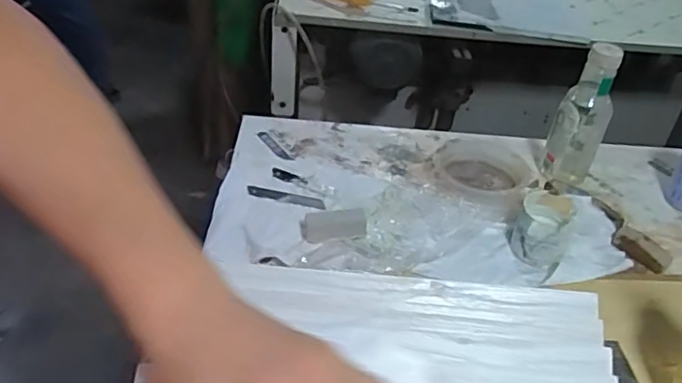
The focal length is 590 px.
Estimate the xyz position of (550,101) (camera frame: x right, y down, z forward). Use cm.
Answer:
(62.7, -27.0, 170.9)

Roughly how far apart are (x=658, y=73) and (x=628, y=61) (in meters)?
0.098

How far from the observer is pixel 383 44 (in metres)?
1.241

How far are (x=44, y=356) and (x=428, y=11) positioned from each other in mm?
1246

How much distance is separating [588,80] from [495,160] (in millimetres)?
165

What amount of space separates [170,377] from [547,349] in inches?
8.95

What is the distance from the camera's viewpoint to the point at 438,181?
0.763m

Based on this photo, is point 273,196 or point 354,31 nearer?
point 273,196

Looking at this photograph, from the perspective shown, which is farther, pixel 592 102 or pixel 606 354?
pixel 592 102

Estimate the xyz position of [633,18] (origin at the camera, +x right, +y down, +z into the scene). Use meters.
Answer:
(0.717, -0.424, 1.370)

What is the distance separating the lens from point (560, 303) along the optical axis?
401mm

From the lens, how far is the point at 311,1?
123.6 cm

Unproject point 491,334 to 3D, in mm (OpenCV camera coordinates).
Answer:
(98, 92, 379)

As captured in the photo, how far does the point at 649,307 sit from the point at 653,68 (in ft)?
4.397

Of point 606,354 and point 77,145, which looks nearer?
point 77,145

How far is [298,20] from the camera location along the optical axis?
1.164 meters

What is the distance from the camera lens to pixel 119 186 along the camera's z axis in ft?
1.065

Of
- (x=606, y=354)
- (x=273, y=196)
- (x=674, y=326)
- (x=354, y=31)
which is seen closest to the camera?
(x=606, y=354)

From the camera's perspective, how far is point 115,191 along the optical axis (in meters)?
0.321

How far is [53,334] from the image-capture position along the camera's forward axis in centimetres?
159.7

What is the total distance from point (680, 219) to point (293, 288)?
24.62 inches

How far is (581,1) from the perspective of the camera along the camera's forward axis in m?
1.383

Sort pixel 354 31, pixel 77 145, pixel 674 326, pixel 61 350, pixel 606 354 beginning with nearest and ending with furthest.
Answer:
pixel 77 145 < pixel 606 354 < pixel 674 326 < pixel 354 31 < pixel 61 350
